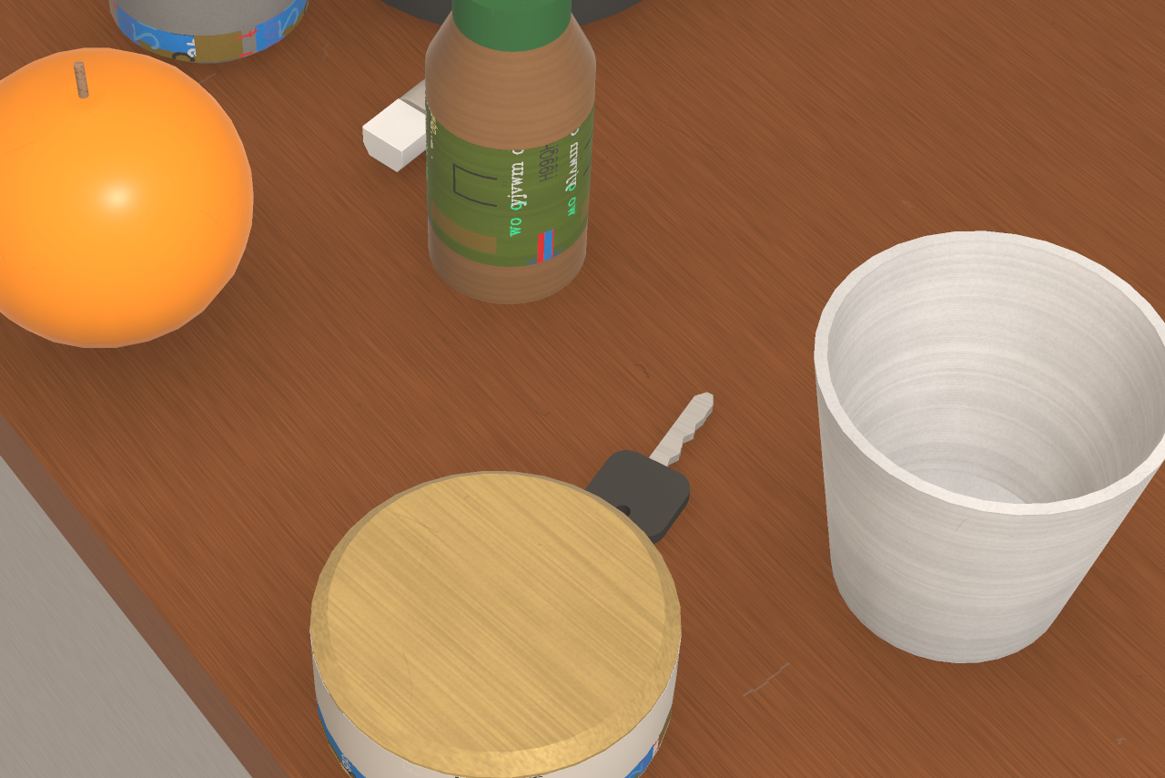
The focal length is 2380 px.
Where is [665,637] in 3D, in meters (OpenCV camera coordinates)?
(0.019, 0.056, 0.540)

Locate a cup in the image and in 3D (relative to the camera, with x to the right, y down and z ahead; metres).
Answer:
(983, 418), at (0.101, 0.007, 0.600)

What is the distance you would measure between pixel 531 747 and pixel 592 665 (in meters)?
0.025

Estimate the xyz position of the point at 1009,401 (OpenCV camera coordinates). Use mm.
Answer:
(107, 3, 594)

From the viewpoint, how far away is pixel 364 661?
532 millimetres

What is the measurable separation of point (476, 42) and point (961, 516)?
0.568 feet

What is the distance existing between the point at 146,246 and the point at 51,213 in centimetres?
2.4

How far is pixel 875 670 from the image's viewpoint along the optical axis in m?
0.577

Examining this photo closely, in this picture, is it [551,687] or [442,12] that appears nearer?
[551,687]

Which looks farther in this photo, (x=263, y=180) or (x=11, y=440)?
(x=263, y=180)

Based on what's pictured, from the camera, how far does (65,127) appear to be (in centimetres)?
58.6

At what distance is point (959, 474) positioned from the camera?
61.2 cm

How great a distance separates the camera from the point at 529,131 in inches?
23.66

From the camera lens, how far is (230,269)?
0.617 metres

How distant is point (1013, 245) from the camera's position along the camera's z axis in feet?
1.856

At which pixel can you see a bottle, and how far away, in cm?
[509, 148], 60.5 cm

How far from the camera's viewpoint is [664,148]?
0.691 metres

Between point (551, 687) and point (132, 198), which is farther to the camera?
point (132, 198)
